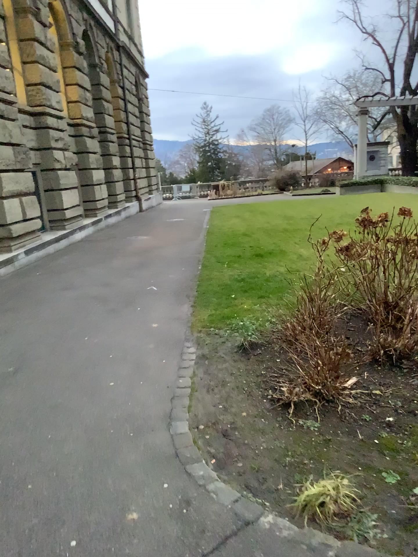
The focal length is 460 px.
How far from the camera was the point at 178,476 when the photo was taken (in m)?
2.41

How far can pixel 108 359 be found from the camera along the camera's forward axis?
13.3 feet

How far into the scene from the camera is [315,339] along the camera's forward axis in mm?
3328

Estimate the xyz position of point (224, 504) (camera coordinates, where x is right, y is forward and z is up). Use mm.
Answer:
(76, 2182, -1095)

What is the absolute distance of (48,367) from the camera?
12.9ft

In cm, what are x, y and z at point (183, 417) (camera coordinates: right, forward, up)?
(-16, 300, -94)

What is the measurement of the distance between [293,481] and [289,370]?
3.69 ft

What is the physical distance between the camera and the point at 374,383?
317 centimetres

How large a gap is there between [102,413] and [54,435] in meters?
0.34

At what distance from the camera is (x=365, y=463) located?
238 centimetres

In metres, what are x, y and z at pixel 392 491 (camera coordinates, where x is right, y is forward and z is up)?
(0.86, 2.17, -1.03)

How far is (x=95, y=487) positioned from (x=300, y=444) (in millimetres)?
1121

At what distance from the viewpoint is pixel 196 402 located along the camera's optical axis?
3.20 metres

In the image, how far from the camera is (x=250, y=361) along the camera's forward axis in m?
3.78

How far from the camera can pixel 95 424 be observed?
9.78 feet

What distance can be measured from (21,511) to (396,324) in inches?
114

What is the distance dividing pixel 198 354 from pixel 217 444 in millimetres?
1393
